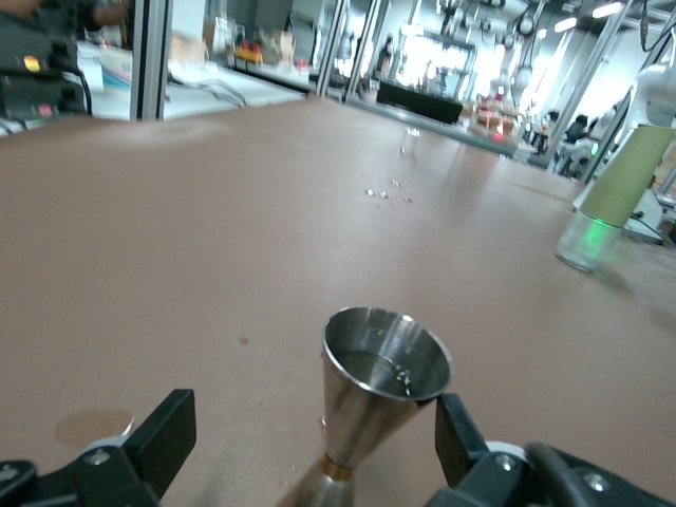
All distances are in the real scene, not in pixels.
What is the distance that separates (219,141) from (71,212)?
39.8cm

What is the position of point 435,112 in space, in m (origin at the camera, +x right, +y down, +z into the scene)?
(0.536, -0.825, 2.315)

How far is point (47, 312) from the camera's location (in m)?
0.271

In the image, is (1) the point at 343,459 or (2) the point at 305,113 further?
(2) the point at 305,113

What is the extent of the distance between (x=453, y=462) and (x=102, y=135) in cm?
64.6

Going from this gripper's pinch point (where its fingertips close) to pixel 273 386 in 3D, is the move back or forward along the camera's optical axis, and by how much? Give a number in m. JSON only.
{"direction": "forward", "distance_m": 0.107}

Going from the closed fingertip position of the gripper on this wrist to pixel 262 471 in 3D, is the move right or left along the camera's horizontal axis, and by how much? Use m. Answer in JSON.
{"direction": "left", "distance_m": 0.032}

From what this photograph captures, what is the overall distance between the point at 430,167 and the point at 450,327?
754mm

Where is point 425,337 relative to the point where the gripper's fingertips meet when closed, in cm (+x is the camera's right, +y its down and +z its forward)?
(4.5, -2.9, 0.5)

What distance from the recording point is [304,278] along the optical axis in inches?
15.88

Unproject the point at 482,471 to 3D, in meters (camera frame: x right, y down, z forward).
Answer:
(0.035, 0.053, 0.101)

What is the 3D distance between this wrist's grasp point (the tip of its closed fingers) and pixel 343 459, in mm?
35

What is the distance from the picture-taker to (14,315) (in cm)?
26.1

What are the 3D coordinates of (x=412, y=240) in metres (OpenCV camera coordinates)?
(0.100, -0.025, 0.576)

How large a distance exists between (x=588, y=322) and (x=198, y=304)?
1.485 feet

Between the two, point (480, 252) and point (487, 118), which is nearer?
point (480, 252)

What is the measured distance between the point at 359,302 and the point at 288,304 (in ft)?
0.238

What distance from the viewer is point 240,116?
3.242 ft

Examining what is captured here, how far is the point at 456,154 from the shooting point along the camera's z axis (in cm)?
142.1

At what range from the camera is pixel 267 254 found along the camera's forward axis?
0.426 metres

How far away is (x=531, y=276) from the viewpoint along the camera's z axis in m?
0.584

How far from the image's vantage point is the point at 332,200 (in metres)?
0.628

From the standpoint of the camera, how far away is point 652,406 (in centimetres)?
37.5

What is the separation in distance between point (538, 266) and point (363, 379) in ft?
1.779

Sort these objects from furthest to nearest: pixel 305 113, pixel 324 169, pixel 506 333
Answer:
1. pixel 305 113
2. pixel 324 169
3. pixel 506 333

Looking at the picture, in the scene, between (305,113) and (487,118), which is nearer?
(305,113)

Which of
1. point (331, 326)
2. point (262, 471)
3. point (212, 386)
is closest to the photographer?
point (331, 326)
